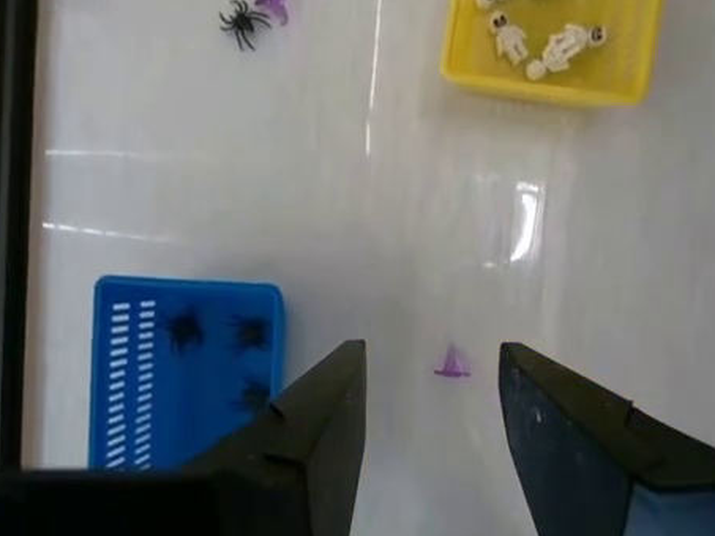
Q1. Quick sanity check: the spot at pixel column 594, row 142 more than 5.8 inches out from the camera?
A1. Yes

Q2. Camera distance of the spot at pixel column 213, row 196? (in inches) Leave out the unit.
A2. 14.1

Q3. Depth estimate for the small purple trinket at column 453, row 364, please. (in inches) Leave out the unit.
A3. 13.3

